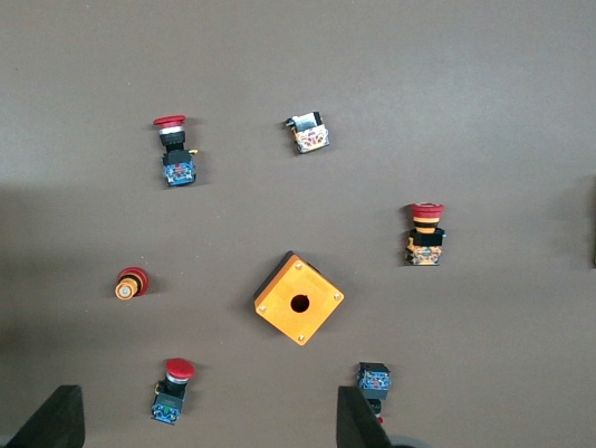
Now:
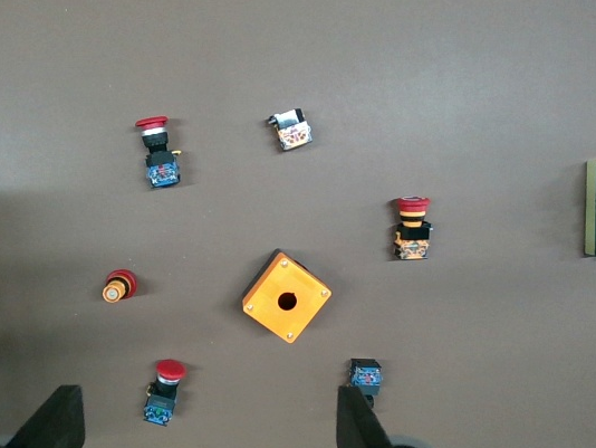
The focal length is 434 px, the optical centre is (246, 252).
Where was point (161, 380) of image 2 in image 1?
[170, 379]
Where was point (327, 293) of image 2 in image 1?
[340, 296]
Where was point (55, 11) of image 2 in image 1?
[76, 7]
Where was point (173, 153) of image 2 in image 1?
[190, 152]
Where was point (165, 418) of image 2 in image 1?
[173, 417]
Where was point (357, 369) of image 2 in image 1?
[366, 373]
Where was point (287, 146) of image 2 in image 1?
[304, 149]
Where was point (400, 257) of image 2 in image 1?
[412, 263]
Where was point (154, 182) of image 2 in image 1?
[170, 181]
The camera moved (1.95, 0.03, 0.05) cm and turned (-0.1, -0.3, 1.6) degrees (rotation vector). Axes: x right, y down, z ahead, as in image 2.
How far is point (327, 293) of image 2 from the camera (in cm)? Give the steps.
In image 1: (340, 296)
Lens distortion: small
Corrected for the turn = (340, 296) rotated by (0.1, 0.3, -1.6) degrees = (344, 293)
Shift in x = 344 - 327 = 17 px
Pixels from centre = 344 - 246 = 98 px
Depth = (focal length * move right - pixels from centre * move ahead) / shift = (434 * 1.95 - 98 * 0.05) / 17 = (846.3 - 4.9) / 17 = 841.4 / 17 = 49.5 cm
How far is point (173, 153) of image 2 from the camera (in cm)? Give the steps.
In image 1: (190, 152)
Lens distortion: small
Corrected for the turn = (190, 152) rotated by (0.1, 0.3, -1.6) degrees = (190, 153)
Shift in x = 190 - 173 = 17 px
Pixels from centre = 190 - 246 = -56 px
Depth = (focal length * move right - pixels from centre * move ahead) / shift = (434 * 1.95 - (-56) * 0.05) / 17 = (846.3 - (-2.8)) / 17 = 849.1 / 17 = 49.9 cm
